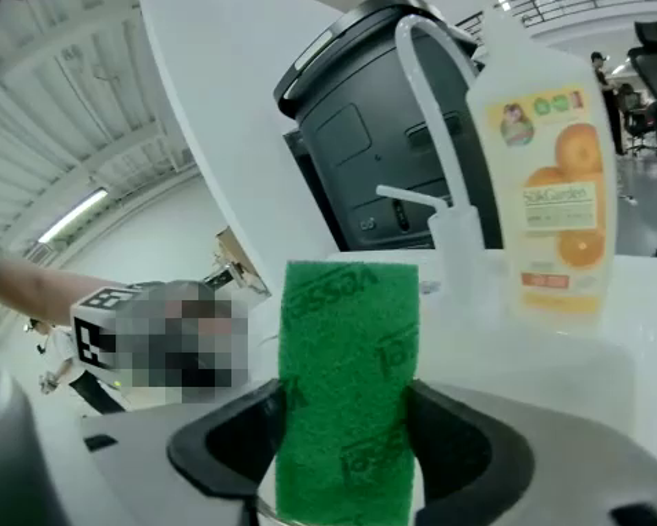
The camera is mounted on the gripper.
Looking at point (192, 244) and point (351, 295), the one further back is point (192, 244).
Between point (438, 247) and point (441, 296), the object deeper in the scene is point (441, 296).
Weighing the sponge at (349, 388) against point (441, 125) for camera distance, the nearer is the sponge at (349, 388).
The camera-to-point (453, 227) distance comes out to 20.2 centimeters.
